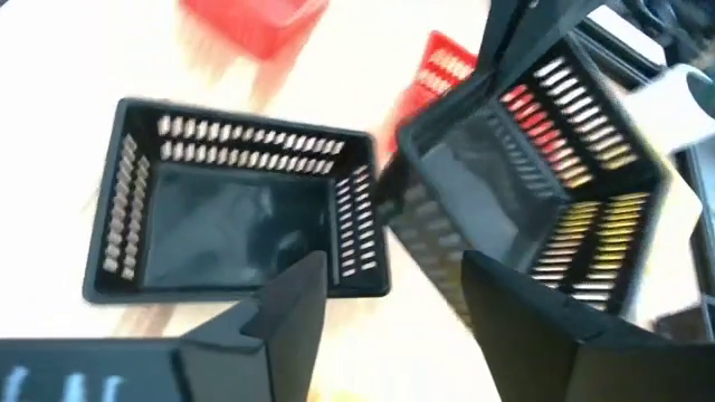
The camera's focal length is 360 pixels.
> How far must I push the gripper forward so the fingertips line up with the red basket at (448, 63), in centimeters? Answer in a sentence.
Looking down the gripper's axis, the fingertips are behind the red basket at (448, 63) by 26.7 cm.
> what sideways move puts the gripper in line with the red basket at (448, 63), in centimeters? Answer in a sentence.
Compared with the fingertips, the red basket at (448, 63) sits off to the side by 7.3 cm right.
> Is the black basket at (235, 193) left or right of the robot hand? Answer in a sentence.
The side of the gripper that the black basket at (235, 193) is on is the left.
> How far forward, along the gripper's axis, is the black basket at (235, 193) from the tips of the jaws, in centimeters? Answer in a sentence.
Depth-wise, along the approach, the black basket at (235, 193) lies in front of the fingers by 14.3 cm.
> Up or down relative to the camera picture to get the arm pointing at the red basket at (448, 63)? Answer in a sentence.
To be aimed dead at the red basket at (448, 63), I should move in my camera view up.
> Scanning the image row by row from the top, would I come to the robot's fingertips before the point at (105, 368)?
Yes.
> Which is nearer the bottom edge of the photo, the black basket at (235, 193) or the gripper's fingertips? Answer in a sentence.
The gripper's fingertips are nearer the bottom of the photo than the black basket at (235, 193).
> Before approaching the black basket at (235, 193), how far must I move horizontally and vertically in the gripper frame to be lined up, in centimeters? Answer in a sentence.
To center the black basket at (235, 193) on the tool axis, the gripper moves 9.6 cm left and 2.6 cm down.
